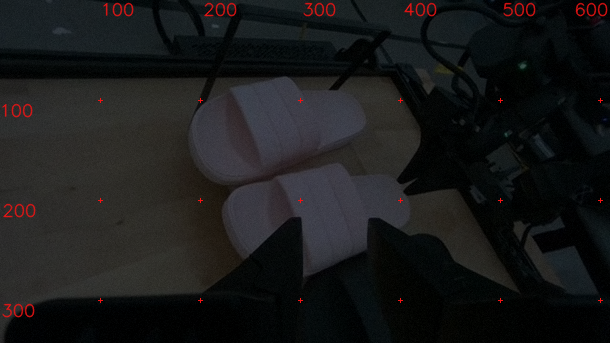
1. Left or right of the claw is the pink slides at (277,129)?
Easy: left.
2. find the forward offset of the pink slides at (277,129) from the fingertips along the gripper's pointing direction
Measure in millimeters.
Roughly 208 millimeters.
